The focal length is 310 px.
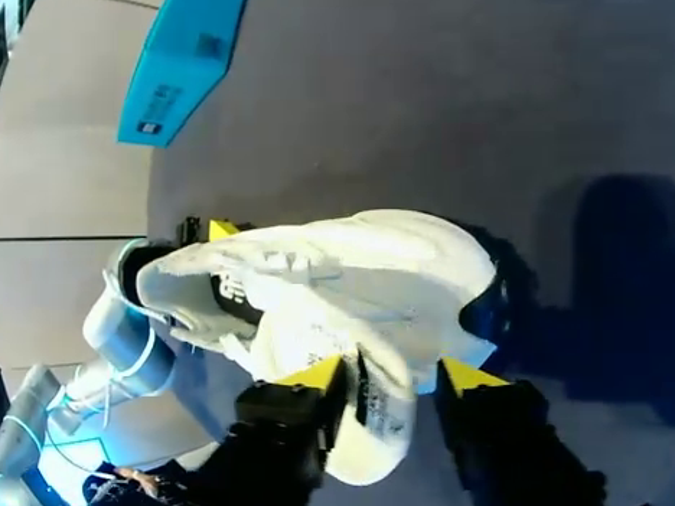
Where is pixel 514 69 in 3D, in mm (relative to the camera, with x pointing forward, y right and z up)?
(127, 95, 105)

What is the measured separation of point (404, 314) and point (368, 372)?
3.2 cm

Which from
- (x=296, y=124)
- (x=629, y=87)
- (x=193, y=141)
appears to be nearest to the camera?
(x=629, y=87)

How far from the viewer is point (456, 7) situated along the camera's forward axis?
0.146 metres

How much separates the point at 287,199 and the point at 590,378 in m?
0.262

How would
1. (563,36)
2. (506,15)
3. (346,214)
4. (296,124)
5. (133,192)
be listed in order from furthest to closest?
(133,192), (296,124), (346,214), (506,15), (563,36)

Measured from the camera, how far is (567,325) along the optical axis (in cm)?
11.7

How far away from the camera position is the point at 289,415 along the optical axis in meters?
0.076

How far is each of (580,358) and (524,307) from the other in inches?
1.69

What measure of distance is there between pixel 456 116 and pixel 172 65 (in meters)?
0.423

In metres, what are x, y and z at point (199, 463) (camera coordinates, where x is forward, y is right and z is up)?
(1.157, -0.758, -1.049)

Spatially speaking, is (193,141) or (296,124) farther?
(193,141)

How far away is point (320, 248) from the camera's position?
0.157 m

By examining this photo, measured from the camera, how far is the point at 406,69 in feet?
0.583

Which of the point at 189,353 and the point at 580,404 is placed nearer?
the point at 580,404

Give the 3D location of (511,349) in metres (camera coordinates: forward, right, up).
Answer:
(0.138, 0.091, -0.054)

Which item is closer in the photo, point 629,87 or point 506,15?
point 629,87

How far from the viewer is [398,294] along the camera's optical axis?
0.132 m

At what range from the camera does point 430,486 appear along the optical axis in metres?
0.173

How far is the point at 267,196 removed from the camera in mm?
291

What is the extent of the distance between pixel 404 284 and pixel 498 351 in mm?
71

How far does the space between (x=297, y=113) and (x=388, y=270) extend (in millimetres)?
194

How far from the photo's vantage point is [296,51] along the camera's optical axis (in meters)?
0.266
